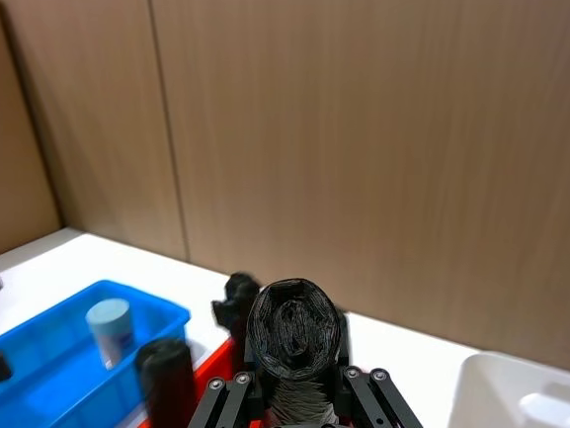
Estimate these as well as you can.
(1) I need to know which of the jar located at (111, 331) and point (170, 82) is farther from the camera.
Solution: point (170, 82)
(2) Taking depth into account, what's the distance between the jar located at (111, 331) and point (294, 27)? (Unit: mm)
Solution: 439 mm
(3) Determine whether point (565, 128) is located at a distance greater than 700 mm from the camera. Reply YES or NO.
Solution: NO
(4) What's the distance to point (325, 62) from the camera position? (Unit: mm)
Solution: 487 mm
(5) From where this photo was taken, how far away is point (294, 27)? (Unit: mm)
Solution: 490 mm
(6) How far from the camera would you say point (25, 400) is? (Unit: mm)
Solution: 457 mm
